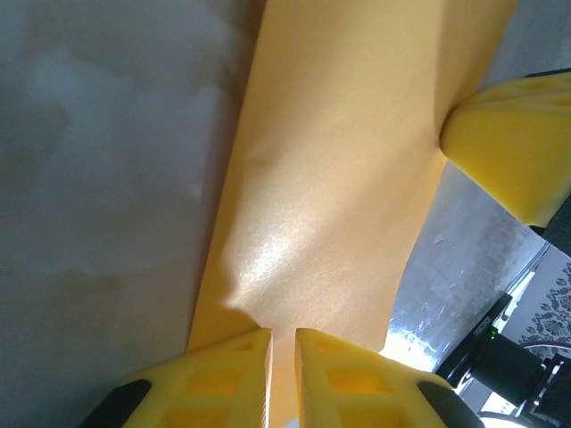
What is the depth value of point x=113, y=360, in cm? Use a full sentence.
In this image, the depth of point x=113, y=360 is roughly 6.3 cm.

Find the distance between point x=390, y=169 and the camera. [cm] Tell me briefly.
The camera's distance to point x=390, y=169 comes out to 10.1 cm.

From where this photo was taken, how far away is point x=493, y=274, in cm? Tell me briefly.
Point x=493, y=274 has a depth from the camera of 32.0 cm.

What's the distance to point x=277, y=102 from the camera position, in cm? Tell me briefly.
Point x=277, y=102 has a depth from the camera of 6.2 cm.

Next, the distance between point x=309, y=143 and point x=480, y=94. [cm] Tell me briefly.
The distance of point x=309, y=143 from point x=480, y=94 is about 7.9 cm.

